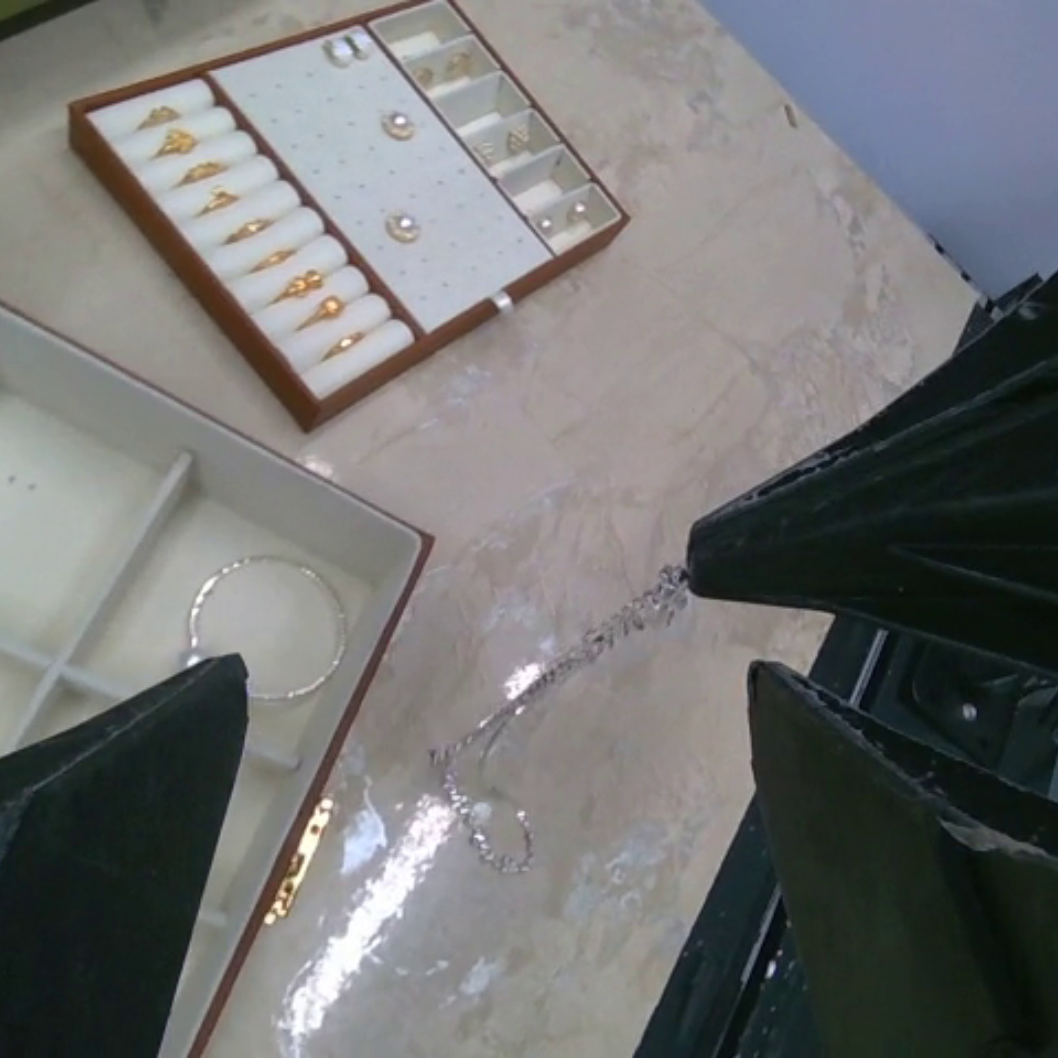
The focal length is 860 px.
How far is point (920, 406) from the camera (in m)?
0.148
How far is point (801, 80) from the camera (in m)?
0.629
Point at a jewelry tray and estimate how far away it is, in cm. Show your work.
Position in the image: (318, 137)
Endpoints: (245, 51), (470, 328)
Size in the image = √((470 - 245)² + (328 - 51)²) = 357 px
Physical size ≈ 15.8 cm
Distance = focal length × physical size / size in the image = 860 × 15.8 / 357 = 38.1 cm
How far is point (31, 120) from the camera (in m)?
0.349
